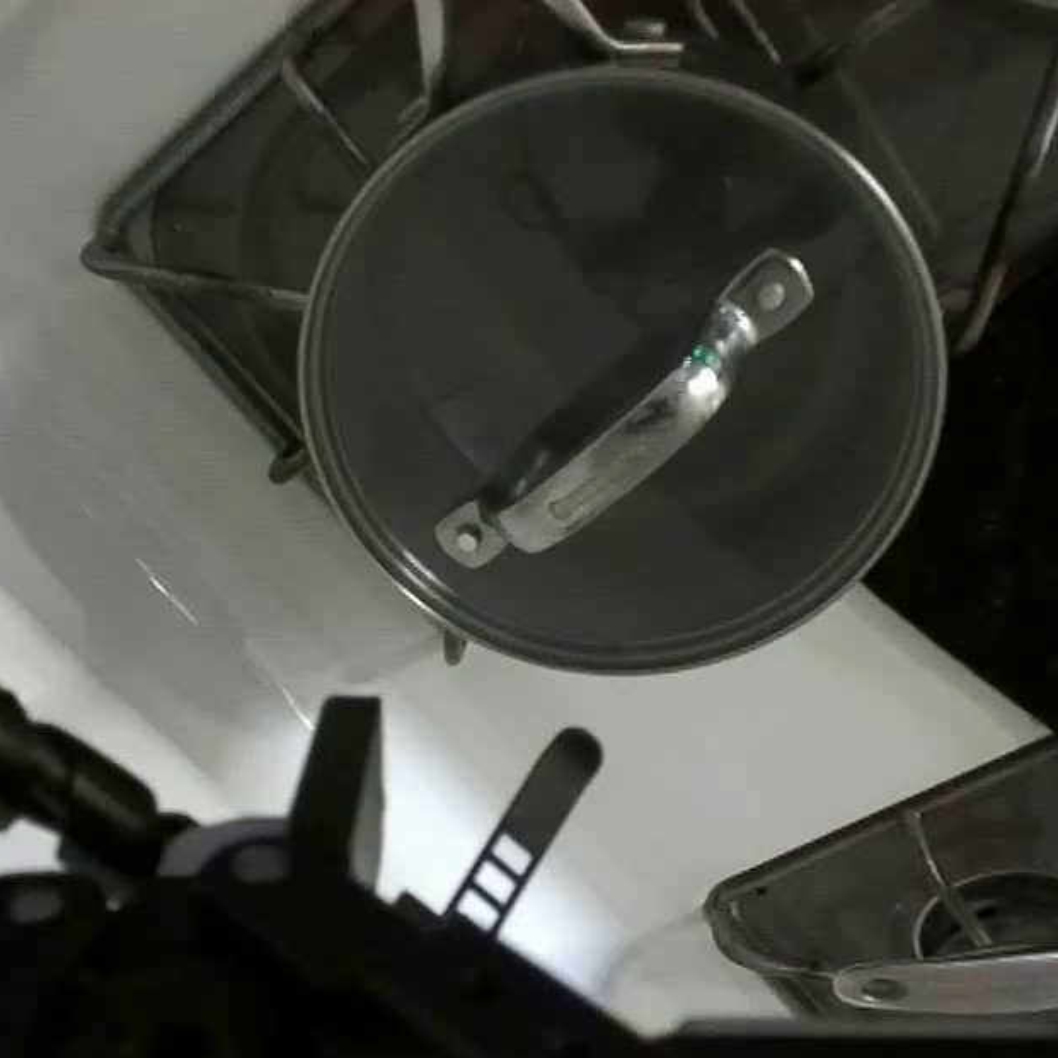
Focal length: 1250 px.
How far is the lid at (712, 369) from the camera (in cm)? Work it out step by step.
Actual span ≈ 16.5 cm
Endpoints: (302, 369), (943, 369)
Span in the image = 943 − 302 = 641 px
Depth = focal length × actual span / span in the image = 1250 × 16.5 / 641 = 32.2 cm
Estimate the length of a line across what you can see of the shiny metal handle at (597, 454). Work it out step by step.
Actual span ≈ 12.6 cm
Endpoints: (465, 565), (808, 279)
Span in the image = √((808 − 465)² + (565 − 279)²) = 447 px
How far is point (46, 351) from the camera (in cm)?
46.8
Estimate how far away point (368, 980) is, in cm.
9.2
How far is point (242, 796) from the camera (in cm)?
52.6
